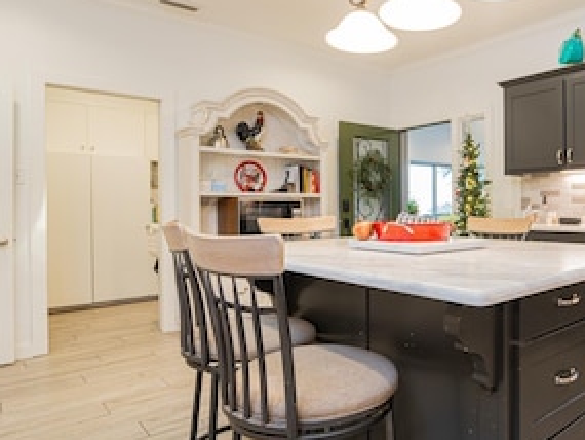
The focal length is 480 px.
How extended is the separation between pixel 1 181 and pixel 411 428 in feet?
12.0

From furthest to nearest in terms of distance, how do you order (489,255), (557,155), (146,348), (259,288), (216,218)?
(216,218) > (146,348) > (557,155) > (259,288) > (489,255)

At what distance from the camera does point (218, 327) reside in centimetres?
143

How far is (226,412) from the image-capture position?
1.49 metres

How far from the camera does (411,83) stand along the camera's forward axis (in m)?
5.80

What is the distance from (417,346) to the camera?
1542mm

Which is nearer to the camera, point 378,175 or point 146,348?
point 146,348

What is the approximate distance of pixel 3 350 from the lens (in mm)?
4246

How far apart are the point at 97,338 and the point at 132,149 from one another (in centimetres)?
251

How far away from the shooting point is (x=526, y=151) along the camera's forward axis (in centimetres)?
400

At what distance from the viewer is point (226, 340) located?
145 cm

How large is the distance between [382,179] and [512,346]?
4.66 meters

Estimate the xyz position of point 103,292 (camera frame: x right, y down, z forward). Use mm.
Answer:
(-1956, 808, 6381)

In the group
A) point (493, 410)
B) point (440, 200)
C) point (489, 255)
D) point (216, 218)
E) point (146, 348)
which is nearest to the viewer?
point (493, 410)

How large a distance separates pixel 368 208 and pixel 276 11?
241 cm

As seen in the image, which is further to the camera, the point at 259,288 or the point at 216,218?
the point at 216,218

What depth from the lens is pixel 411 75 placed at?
5799mm

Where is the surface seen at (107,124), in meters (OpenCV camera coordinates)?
(-1.96, -1.13, 6.40)

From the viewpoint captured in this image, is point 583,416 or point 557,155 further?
point 557,155

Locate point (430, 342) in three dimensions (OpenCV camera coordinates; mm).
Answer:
(452, 388, 1488)

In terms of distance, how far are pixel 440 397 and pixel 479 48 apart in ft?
14.7

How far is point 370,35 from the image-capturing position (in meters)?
2.26

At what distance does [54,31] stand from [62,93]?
1.55m
